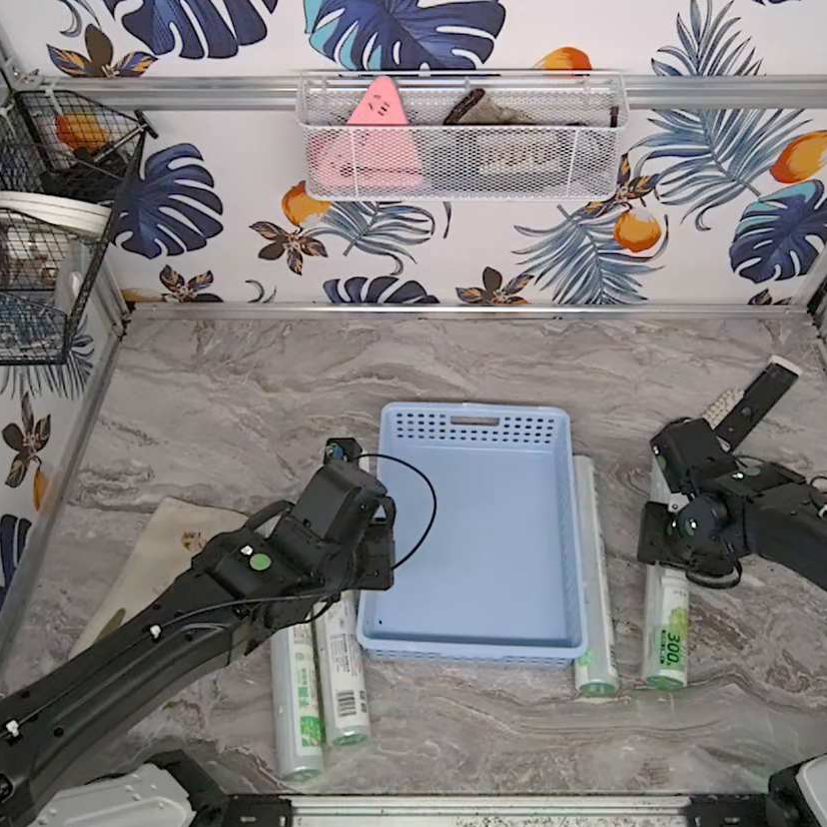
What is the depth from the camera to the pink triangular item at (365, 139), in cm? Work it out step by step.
Physical size ≈ 11.7 cm
Edges: (365, 89), (365, 189)
Size in the image = 189 - 89 = 100 px
Focal length ≈ 750 px
Depth = focal length · physical size / size in the image = 750 · 11.7 / 100 = 87.8 cm
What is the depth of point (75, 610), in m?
0.912
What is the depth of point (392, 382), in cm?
114.9
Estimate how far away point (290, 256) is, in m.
1.211
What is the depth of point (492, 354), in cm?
118.3
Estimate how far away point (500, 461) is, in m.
1.051
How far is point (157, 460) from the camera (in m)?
1.062
